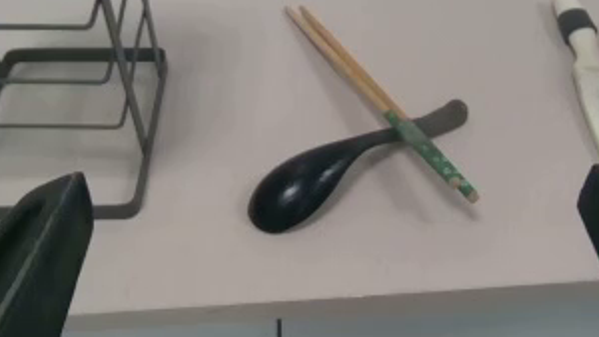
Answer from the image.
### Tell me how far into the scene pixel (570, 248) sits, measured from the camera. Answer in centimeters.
36.6

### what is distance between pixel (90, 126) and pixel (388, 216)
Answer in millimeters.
195

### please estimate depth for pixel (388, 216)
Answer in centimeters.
37.9

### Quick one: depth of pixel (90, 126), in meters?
0.413

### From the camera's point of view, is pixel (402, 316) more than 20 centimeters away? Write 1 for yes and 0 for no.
1

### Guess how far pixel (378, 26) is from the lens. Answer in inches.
20.8

